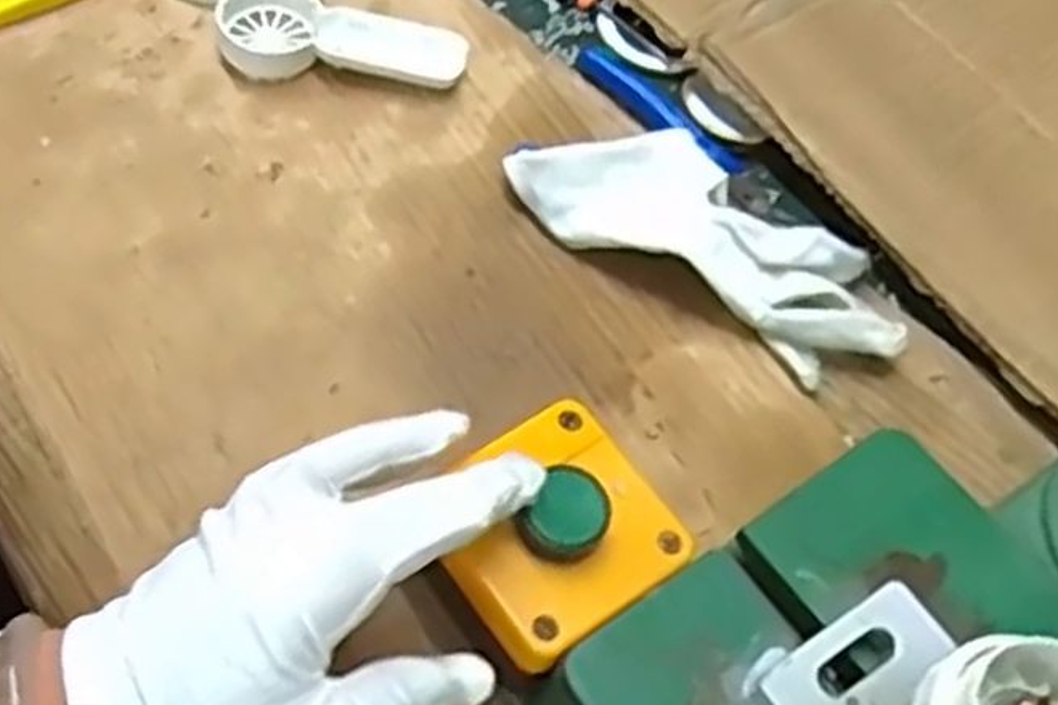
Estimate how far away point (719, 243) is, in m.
0.48
